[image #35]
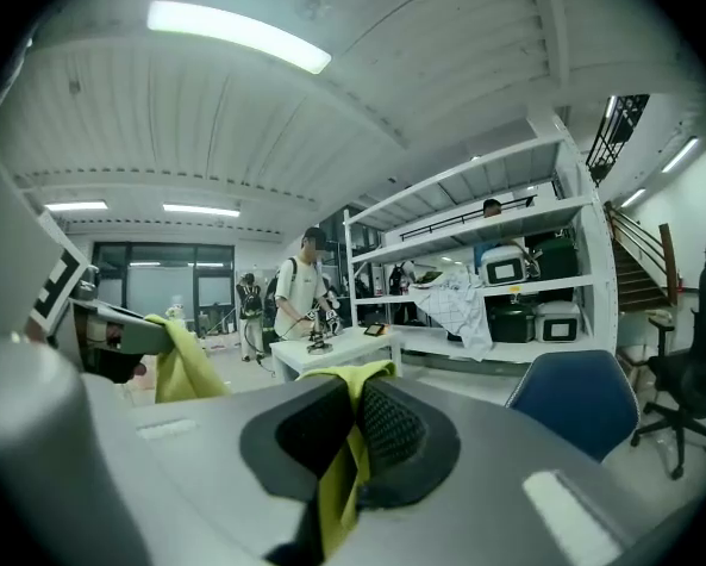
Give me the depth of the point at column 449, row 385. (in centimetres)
134cm
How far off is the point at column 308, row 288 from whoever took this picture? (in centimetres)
146cm
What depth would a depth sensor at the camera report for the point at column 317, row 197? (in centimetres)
301cm
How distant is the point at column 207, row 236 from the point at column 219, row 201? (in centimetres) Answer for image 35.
144cm
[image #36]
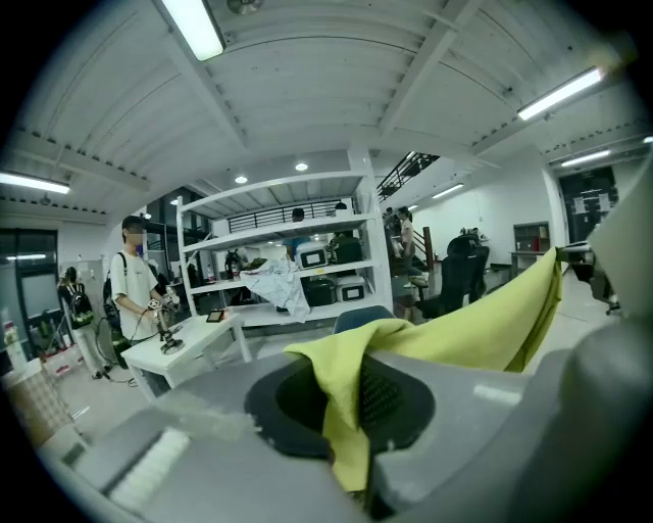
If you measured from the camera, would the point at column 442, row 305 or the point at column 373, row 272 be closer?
the point at column 442, row 305
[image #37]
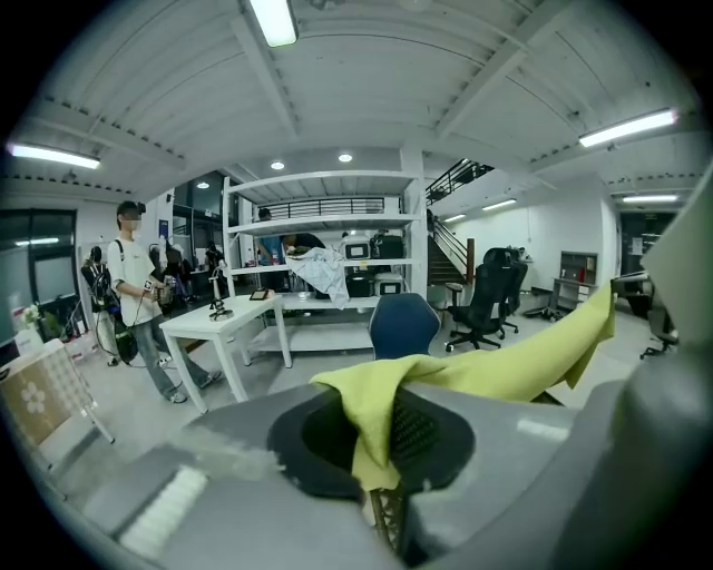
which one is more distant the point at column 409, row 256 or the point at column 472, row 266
the point at column 472, row 266
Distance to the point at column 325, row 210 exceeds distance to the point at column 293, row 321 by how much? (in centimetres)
485cm
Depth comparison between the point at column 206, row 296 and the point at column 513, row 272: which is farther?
the point at column 206, row 296
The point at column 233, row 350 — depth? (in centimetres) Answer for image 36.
152cm
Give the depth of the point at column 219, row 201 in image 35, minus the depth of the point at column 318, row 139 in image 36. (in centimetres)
95cm
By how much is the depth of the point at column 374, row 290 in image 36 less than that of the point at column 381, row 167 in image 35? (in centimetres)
29cm
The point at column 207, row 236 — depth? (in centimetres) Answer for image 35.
352cm
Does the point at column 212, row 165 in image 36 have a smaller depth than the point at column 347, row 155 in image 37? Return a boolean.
true
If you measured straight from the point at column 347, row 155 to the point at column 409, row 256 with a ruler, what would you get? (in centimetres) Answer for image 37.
561cm
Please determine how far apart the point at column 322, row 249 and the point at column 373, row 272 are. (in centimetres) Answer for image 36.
68cm
